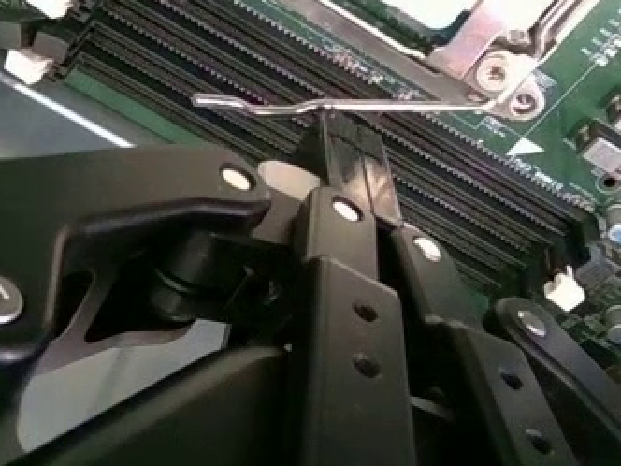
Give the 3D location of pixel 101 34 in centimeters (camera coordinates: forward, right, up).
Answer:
(17.6, -5.1, 4.8)

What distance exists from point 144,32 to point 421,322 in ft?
0.354

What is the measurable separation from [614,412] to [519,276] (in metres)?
0.100

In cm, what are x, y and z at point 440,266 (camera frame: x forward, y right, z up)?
(12.6, 2.2, -0.6)

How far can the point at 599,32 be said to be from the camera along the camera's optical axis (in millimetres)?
163

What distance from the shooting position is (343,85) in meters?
0.178

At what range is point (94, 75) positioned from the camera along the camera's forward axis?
0.185m

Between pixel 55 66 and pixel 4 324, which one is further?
pixel 55 66

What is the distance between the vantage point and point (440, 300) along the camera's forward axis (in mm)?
116

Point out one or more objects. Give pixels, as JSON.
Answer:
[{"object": "thin wire locking lever", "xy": [242, 105]}]

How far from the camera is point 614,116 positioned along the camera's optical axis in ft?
0.557

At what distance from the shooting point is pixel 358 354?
8.7 cm

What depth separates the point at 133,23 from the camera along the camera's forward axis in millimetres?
176

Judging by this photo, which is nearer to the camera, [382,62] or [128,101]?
[382,62]

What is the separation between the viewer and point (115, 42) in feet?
0.582

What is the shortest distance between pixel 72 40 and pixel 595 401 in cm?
13.0

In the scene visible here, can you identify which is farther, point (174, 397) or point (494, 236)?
point (494, 236)

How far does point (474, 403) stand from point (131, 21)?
127 mm
